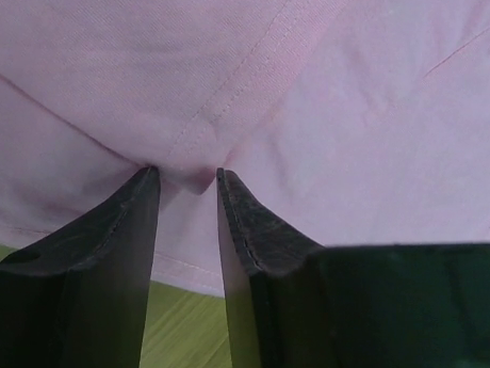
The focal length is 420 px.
Q1. Give the lateral move that would center the gripper on the fabric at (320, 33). [meters] No need to be exact.
A1. right by 0.05 m

Q2. From the fingertips, how far forward (along the gripper axis) is the fabric? [meters] No need to be exact.
A2. 0.04 m

